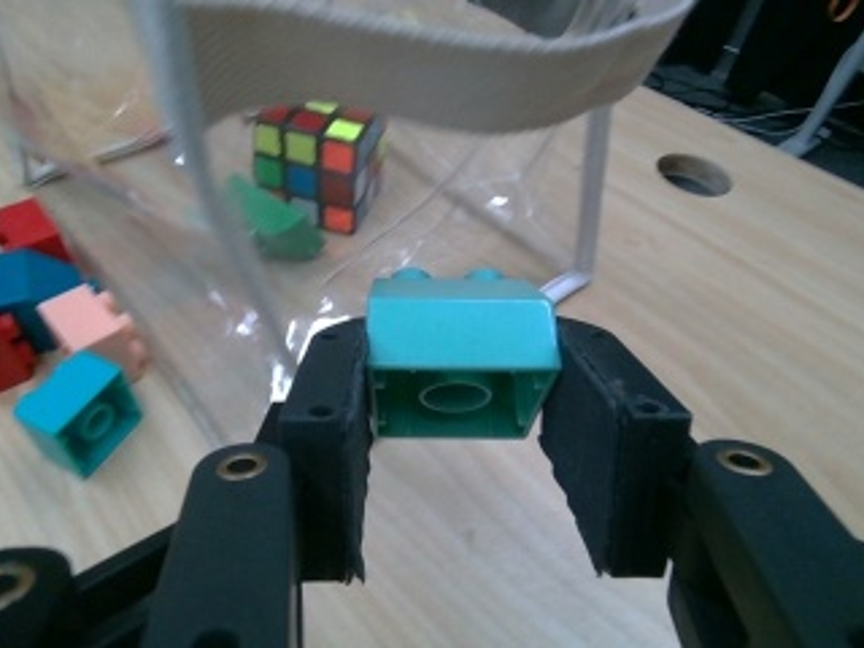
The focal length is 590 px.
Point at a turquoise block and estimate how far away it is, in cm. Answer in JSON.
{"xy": [79, 411], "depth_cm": 19.7}
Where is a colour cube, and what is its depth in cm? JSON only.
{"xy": [317, 139], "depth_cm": 27.6}
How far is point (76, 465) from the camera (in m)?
0.21
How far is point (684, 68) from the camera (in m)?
2.05
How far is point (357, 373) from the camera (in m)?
0.08
